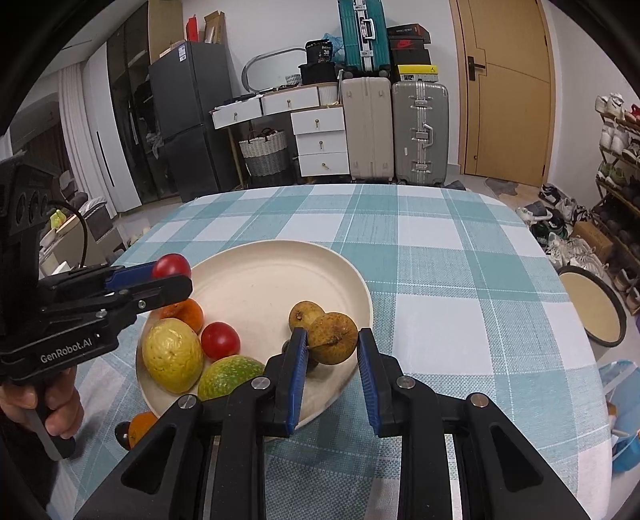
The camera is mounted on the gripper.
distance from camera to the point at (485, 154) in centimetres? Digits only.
224.2
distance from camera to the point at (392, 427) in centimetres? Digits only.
6.5
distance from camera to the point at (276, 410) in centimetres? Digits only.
6.9
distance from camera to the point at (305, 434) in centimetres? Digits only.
13.4
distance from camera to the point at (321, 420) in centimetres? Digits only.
14.1
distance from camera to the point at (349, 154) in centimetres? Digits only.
192.0
